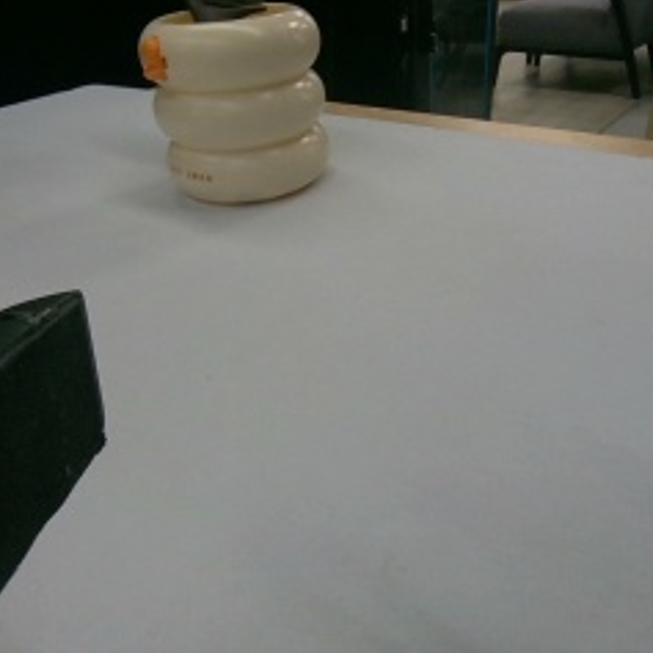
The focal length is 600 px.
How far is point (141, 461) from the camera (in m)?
0.193
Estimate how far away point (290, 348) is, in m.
0.239
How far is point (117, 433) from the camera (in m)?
0.204
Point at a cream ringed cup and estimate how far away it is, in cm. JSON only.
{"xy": [238, 103], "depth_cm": 32.5}
